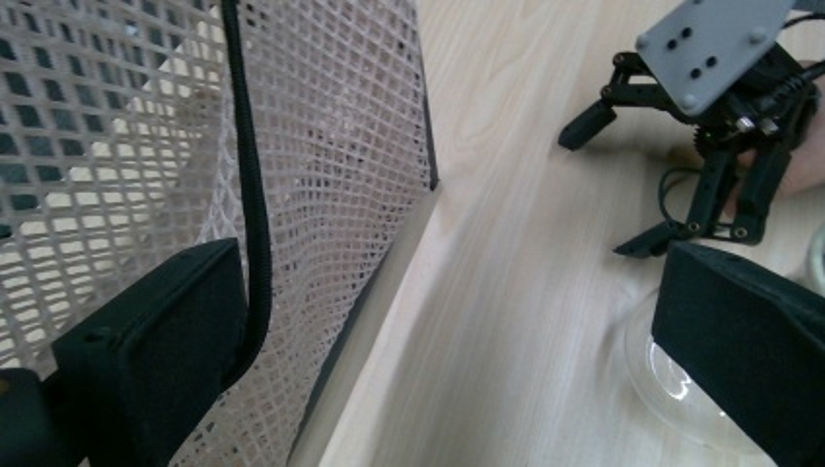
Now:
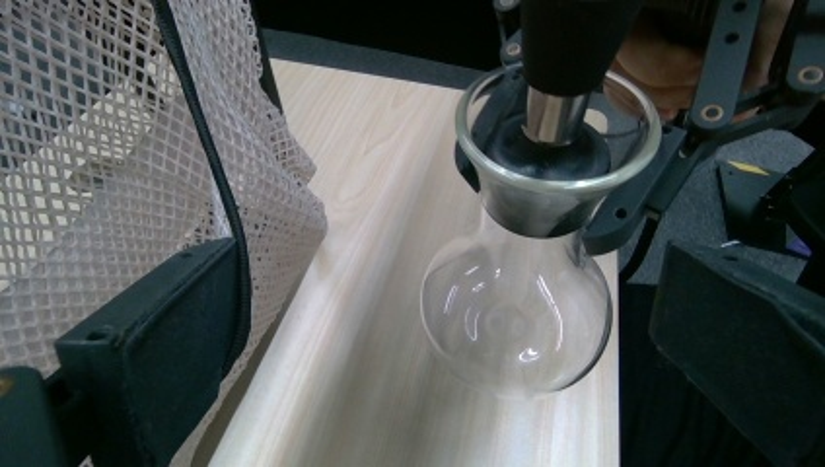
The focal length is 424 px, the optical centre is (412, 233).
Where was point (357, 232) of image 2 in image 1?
[484, 176]
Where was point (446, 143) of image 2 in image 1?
[593, 61]
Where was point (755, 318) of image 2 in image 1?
on the gripper
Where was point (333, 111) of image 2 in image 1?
[450, 25]
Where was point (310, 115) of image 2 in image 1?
[422, 32]
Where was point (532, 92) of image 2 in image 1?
moved
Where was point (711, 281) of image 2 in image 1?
on the gripper
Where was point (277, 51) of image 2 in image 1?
out of view
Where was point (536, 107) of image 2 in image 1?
moved
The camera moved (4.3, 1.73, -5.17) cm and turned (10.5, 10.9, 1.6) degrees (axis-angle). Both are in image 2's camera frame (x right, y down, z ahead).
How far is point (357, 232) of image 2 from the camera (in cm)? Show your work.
In image 1: (484, 176)
Lens distortion: small
Without the rotation = (484, 176) rotated by (-10.5, -10.9, -1.6) degrees = (402, 254)
Shift in x = 402 - 357 = 45 px
Pixels from centre = 402 - 412 = -10 px
Depth = (focal length × move right - pixels from centre × move ahead) / shift = (424 × 4.3 - (-10) × (-5.17)) / 45 = (1823.2 - 51.7) / 45 = 1771.5 / 45 = 39.4 cm
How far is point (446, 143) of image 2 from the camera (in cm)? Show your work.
In image 1: (593, 61)
Lens distortion: small
Without the rotation = (593, 61) rotated by (-10.5, -10.9, -1.6) degrees = (494, 150)
Shift in x = 494 - 446 = 48 px
Pixels from centre = 494 - 412 = 82 px
Depth = (focal length × move right - pixels from centre × move ahead) / shift = (424 × 4.3 - 82 × (-5.17)) / 48 = (1823.2 - (-423.94)) / 48 = 2247.14 / 48 = 46.8 cm
